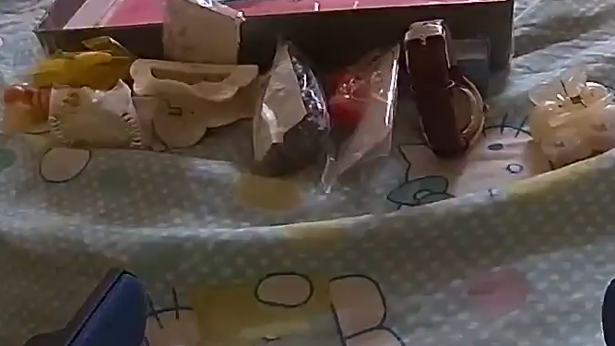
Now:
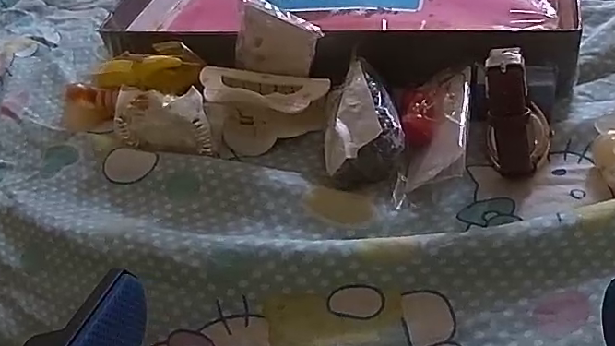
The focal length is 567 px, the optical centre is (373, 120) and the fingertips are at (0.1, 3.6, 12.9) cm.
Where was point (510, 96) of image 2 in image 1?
[431, 69]
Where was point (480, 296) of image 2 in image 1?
[411, 279]
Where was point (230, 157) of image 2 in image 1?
[161, 149]
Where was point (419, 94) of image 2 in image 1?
[348, 74]
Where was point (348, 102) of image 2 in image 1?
[273, 87]
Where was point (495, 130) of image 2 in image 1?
[418, 105]
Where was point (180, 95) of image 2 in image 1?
[108, 90]
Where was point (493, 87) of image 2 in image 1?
[413, 60]
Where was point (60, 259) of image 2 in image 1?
out of view
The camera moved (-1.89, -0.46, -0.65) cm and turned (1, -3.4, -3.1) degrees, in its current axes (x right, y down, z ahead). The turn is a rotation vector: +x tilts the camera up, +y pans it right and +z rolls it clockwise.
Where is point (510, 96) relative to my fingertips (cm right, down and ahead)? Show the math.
Same point in image 1: (431, 69)
Lens distortion: too large to triangulate
Depth ~ 22.8 cm
Right of the camera = (x - centre x) * depth / focal length = (510 - 373) * 22.8 / 567 = 5.5 cm
Down from the camera = (y - centre y) * depth / focal length = (96 - 120) * 22.8 / 567 = -1.0 cm
From the fingertips = (right, down, depth) - fingertips = (5.5, -1.0, 22.8) - (0.1, 3.6, 12.9) = (5.4, -4.6, 9.9) cm
Between the fingers? no
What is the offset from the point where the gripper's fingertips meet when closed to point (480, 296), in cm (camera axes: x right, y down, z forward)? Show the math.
Same point in image 1: (411, 279)
Lens distortion: too large to triangulate
Depth ~ 21.6 cm
Right of the camera ~ 4.3 cm
Down from the camera ~ 7.0 cm
From the fingertips = (right, down, depth) - fingertips = (4.3, 7.0, 21.6) - (0.1, 3.6, 12.9) = (4.2, 3.4, 8.7) cm
Between the fingers? no
